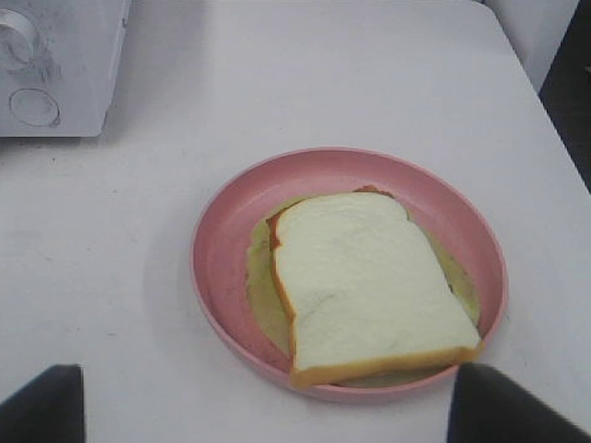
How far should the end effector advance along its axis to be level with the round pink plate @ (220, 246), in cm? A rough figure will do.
32 cm
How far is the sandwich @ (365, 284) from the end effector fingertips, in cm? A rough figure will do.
27 cm
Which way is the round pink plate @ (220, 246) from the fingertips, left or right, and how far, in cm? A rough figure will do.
3 cm left
